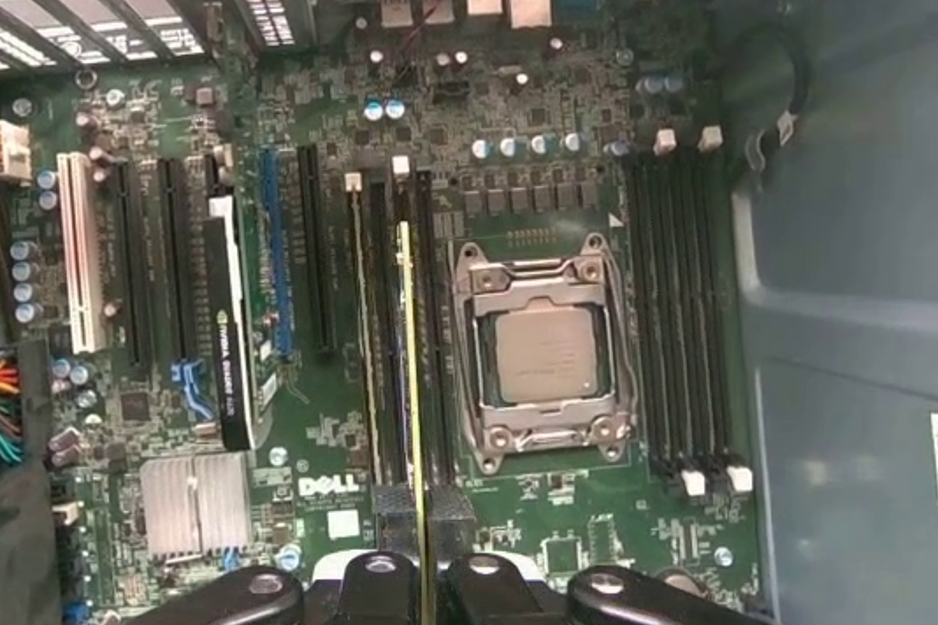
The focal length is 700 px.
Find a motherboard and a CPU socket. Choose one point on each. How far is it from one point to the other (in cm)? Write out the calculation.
Motherboard: pixel (360, 269), depth ≈ 30.3 cm
CPU socket: pixel (540, 322), depth ≈ 30.3 cm
Offset in the image plane ≈ 8.1 cm
Depth offset = 30.3 - 30.3 = 0.0 cm
Distance = √(offset in the image plane² + depth offset²) = √(8.1² + 0.0²) = 8.1 cm
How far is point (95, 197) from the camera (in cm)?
30.6
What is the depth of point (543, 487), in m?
0.31
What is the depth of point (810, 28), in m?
0.25
